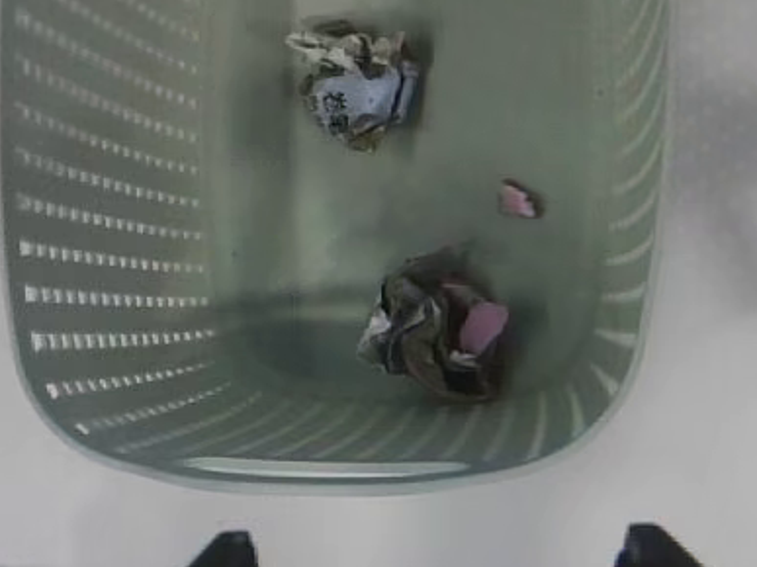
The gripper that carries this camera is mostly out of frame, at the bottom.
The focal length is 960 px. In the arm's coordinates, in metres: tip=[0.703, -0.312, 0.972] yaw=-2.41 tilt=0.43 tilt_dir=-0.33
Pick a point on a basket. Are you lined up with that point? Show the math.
Basket: at (317, 460)
Going straight down, the gripper lands at: (517, 444)
Error right in the picture ≈ -0.049 m
Error up in the picture ≈ -0.005 m
Picture right, in the arm's axes = (cos(yaw), sin(yaw)) = (cos(-2.41), sin(-2.41)) = (-0.744, -0.668)
Picture up, in the arm's axes = (-sin(yaw), cos(yaw)) = (0.668, -0.744)
Move = error right * picture right + error up * picture up = -0.049 * (-0.744, -0.668) + (-0.005) * (0.668, -0.744) = (0.033, 0.036) m
Goal = tip + move = (0.703, -0.312) + (0.033, 0.036) = (0.736, -0.276) m
Length of the move = sqrt(0.033^2 + 0.036^2) = 0.049 m
Lined up (within 0.02 m)? 0.049 >= 0.02, so no
